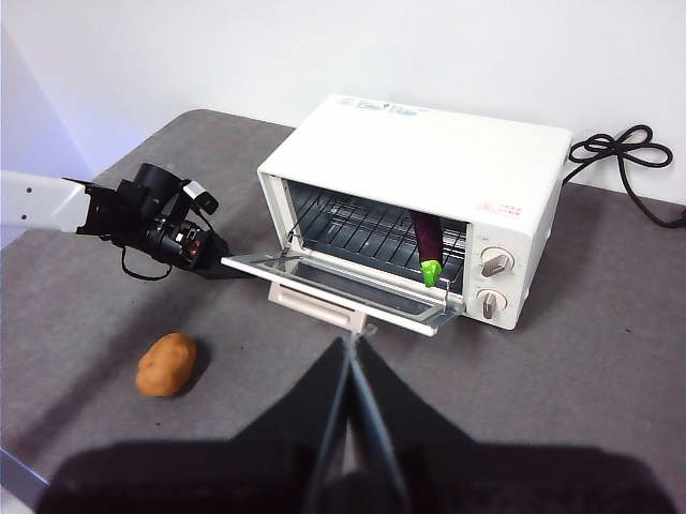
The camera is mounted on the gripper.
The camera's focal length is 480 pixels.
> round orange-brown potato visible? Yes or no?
yes
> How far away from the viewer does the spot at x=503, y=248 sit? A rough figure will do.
approximately 538 millimeters
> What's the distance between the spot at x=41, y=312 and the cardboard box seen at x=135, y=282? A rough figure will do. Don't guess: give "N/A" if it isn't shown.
N/A
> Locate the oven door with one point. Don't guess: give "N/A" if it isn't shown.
x=343, y=281
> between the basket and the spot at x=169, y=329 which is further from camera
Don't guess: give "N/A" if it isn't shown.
N/A
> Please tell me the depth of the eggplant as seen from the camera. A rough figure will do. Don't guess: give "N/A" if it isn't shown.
approximately 609 millimeters
